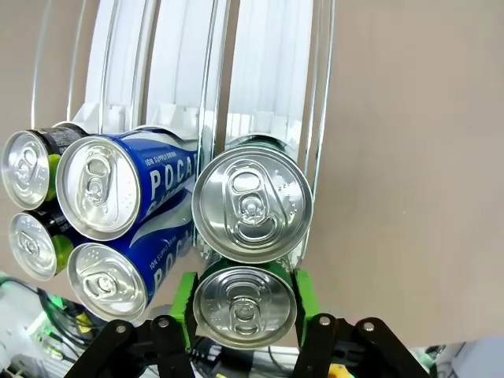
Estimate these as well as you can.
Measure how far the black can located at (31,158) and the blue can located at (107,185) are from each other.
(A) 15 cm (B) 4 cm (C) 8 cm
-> (C) 8 cm
